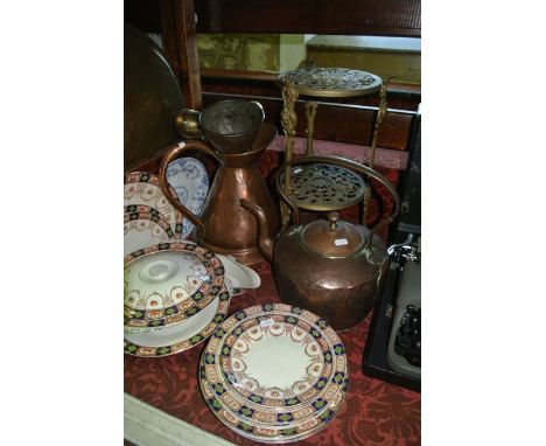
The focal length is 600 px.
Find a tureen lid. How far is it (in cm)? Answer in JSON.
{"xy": [169, 284], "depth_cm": 103.5}
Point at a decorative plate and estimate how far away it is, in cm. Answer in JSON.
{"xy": [271, 405], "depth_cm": 95.2}
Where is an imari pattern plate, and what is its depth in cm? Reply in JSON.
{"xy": [182, 332], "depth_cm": 109.7}
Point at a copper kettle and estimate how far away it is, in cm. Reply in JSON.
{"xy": [327, 256], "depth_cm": 106.8}
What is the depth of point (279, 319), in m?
1.085
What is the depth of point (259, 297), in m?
1.239
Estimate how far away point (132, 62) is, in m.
0.980
